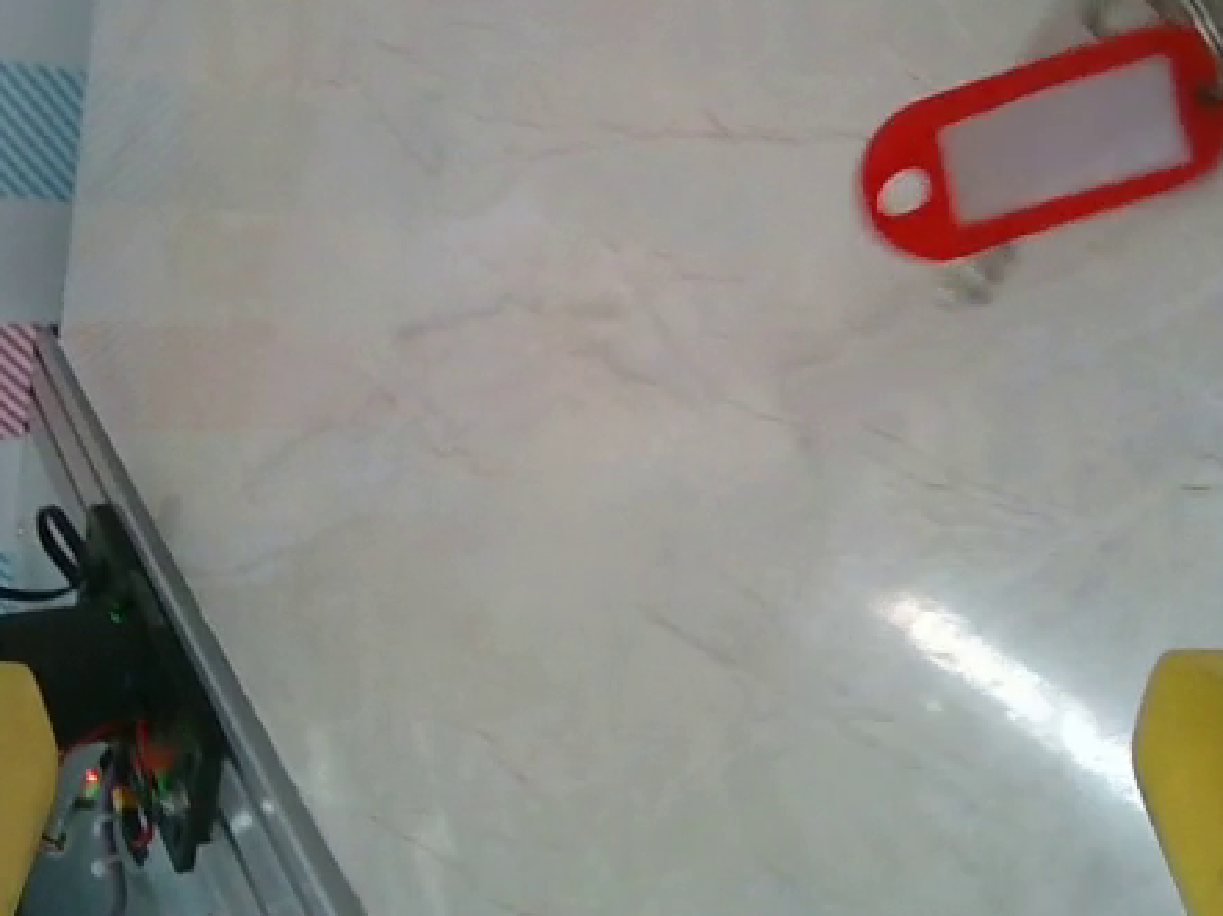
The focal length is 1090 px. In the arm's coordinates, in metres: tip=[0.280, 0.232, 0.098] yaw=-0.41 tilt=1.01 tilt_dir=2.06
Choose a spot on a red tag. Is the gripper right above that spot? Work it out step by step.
Red tag: at (1077, 134)
Going straight down, the gripper lands at: (1107, 592)
Gap right in the image ≈ -0.001 m
Gap up in the image ≈ 0.064 m
Image right, in the arm's axes = (cos(yaw), sin(yaw)) = (cos(-0.41), sin(-0.41)) = (0.917, -0.399)
Image up, in the arm's axes = (-sin(yaw), cos(yaw)) = (0.399, 0.917)
Move = gap right · image right + gap up · image up = -0.001 · (0.917, -0.399) + 0.064 · (0.399, 0.917) = (0.025, 0.059) m
New position = tip + move = (0.280, 0.232) + (0.025, 0.059) = (0.305, 0.291) m
Length of the move = √(0.025² + 0.059²) = 0.064 m
Lined up (within 0.02 m)? 0.064 ≥ 0.02, so no
